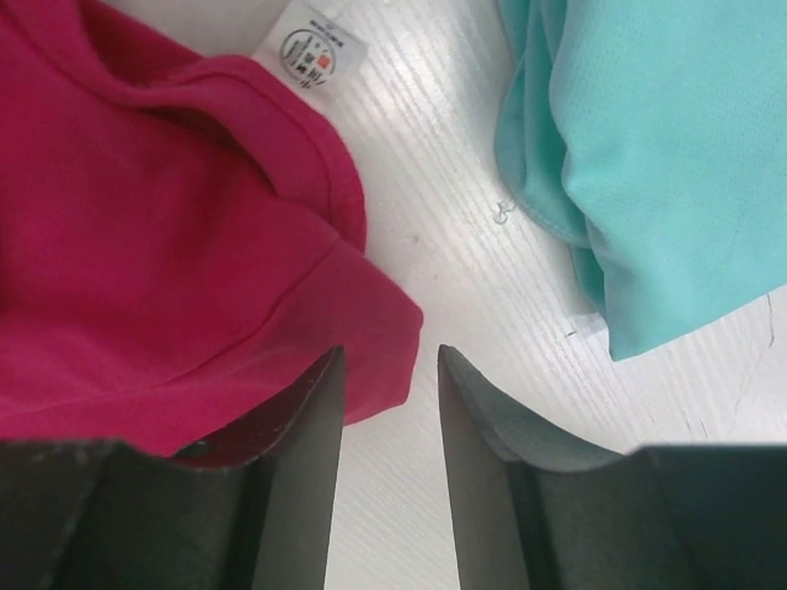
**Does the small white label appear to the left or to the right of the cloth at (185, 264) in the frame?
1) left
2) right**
2

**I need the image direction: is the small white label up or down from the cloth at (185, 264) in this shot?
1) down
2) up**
2

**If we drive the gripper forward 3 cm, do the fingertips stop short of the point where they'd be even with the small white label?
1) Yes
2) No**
1

